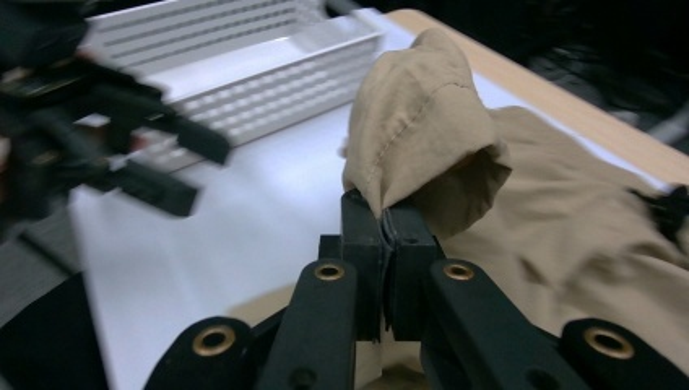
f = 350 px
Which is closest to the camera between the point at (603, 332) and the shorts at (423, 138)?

the point at (603, 332)

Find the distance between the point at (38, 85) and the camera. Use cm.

19.4 cm

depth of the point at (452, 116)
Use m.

0.095 m

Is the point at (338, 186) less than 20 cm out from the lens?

nope

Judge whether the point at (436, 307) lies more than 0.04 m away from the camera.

yep

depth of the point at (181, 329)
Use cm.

26.3 cm

